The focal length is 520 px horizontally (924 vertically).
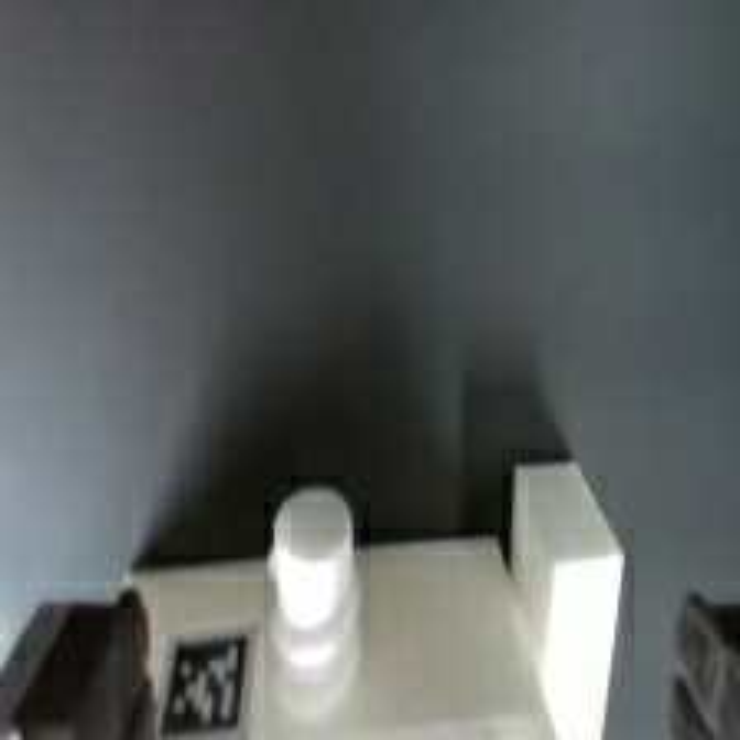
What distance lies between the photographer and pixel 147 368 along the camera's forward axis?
0.15 m

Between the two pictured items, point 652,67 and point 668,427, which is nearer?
point 652,67

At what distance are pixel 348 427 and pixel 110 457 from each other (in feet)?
0.23

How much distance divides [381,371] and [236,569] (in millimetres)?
59

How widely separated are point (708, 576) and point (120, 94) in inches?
8.34

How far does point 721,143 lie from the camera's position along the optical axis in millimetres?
154

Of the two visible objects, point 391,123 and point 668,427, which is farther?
point 668,427

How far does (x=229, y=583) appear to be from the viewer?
16.4 centimetres

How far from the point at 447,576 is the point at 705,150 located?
0.10 meters

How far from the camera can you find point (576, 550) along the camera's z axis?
14.7 cm

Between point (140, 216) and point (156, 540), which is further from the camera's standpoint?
point (156, 540)

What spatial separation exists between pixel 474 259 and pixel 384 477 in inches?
1.89

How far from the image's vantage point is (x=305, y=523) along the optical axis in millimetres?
134

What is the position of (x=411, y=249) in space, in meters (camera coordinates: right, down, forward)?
(0.011, -0.019, 0.152)

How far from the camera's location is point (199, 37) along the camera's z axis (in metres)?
0.13

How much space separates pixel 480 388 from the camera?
164 mm

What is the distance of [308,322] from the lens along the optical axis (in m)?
0.15

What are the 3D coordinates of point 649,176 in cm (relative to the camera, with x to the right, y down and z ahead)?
(8.1, -3.1, 15.4)

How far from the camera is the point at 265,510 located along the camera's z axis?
0.544 feet

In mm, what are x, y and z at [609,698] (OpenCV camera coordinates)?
(89, 71, 198)
